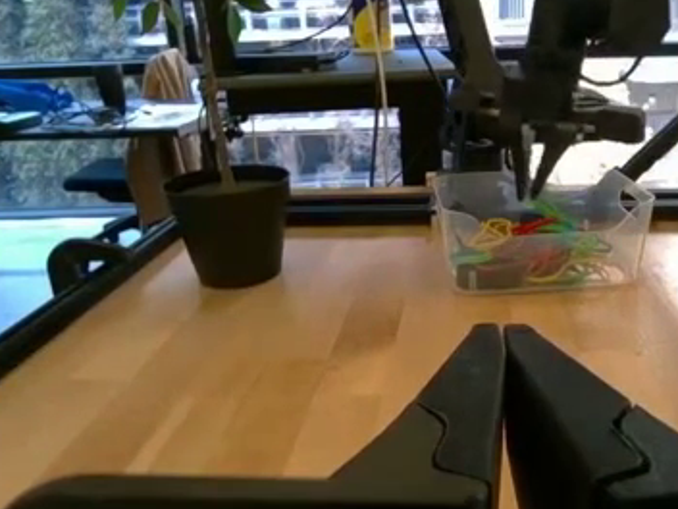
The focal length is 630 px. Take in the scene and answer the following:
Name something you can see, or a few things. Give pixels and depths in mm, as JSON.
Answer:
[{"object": "bin", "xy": [540, 238], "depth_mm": 536}]

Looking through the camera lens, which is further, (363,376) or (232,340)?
(232,340)

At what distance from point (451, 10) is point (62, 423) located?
0.555 meters

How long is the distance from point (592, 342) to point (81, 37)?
3.585 m

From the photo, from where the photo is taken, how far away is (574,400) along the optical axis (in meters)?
0.073

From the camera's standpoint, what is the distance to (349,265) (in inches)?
26.20

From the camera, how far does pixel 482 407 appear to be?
72mm

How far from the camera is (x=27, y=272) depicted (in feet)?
10.995

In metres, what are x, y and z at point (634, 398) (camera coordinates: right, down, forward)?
(0.197, 0.097, 0.393)

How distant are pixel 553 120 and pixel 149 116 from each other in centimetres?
183.3

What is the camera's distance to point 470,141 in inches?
27.46

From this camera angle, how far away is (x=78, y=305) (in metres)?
0.607

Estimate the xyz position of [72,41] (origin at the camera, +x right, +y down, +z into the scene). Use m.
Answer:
(-1.375, -1.118, 3.497)

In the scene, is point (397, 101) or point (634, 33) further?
point (397, 101)

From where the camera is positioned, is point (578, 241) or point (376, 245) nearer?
point (578, 241)

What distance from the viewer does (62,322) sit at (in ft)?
1.913

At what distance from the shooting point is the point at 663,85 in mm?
2972

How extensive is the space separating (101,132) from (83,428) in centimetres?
175.7
